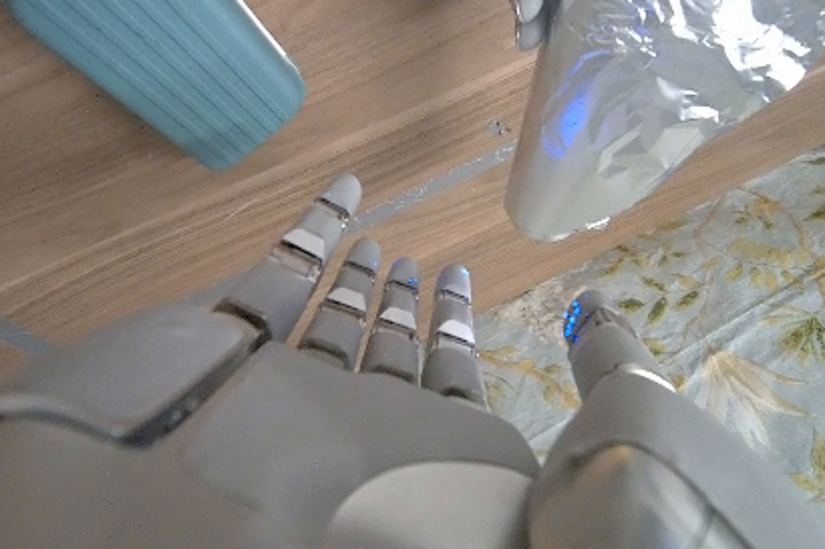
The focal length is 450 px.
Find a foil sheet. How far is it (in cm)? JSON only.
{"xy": [681, 33], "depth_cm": 18.2}
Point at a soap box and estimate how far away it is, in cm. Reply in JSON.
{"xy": [155, 25], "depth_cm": 20.2}
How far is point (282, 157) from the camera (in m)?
0.331
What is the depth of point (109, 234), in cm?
32.0
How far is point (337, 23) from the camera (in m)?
0.280
